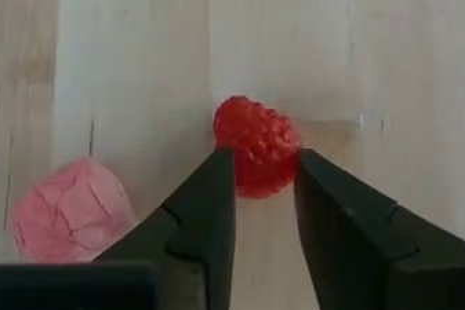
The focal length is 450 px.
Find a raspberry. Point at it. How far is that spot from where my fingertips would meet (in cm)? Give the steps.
Where the fingertips would meet: at (274, 167), depth ≈ 10.9 cm
Raspberry: at (254, 131), depth ≈ 10.9 cm
Ahead = object depth − fingertip depth = 10.9 − 10.9 = 0.0 cm
Right of the fingertips ≈ -0.5 cm
Down from the fingertips ≈ -0.9 cm
Distance = √(ahead² + right² + down²) = √(0.0² + (-0.5)² + (-0.9)²) = 1.0 cm
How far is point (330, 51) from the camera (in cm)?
13.4
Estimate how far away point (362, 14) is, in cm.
13.6
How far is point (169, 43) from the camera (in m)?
0.14
